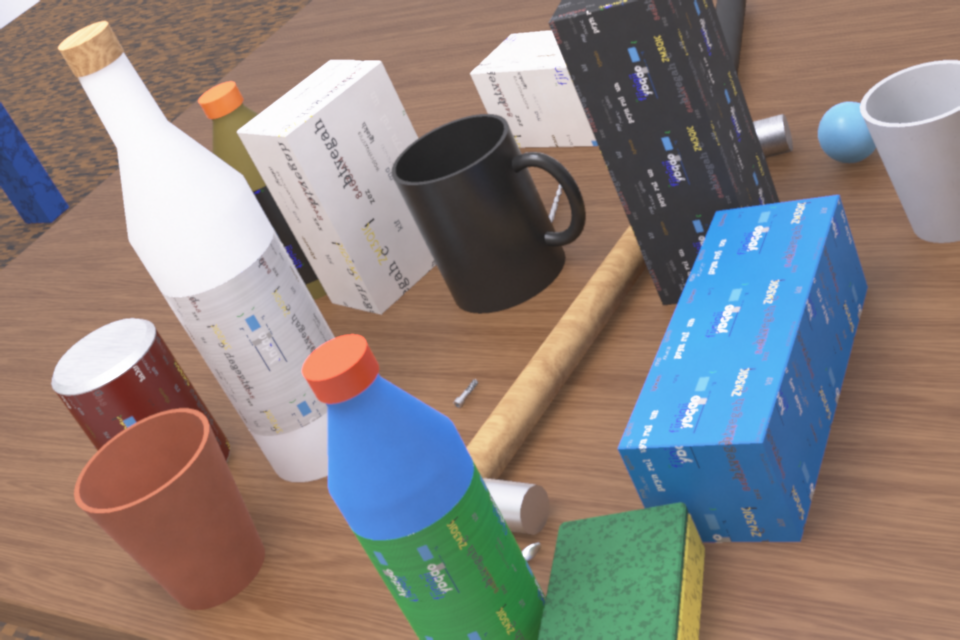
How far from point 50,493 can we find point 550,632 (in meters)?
0.493

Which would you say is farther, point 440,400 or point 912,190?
point 440,400

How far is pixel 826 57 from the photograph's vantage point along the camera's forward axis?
105.4cm

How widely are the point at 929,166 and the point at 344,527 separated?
39.5cm

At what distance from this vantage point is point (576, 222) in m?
0.919

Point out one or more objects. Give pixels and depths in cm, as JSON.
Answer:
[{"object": "bottle", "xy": [420, 505], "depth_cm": 58.9}, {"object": "mug", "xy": [486, 212], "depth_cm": 90.4}]

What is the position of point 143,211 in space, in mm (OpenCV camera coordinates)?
(-190, -61, 777)

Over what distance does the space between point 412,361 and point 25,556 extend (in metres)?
0.293

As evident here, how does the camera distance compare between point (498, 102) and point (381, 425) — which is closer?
point (381, 425)

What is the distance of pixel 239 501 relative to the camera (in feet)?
2.633

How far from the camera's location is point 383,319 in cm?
100.0

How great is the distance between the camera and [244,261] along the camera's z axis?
79.4 cm

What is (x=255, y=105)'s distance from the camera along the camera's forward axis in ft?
4.891

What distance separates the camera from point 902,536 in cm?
64.0

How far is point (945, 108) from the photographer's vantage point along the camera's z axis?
0.811 metres

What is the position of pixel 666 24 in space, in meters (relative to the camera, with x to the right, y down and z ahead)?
(0.101, -0.160, 0.747)

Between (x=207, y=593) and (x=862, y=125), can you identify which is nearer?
(x=207, y=593)
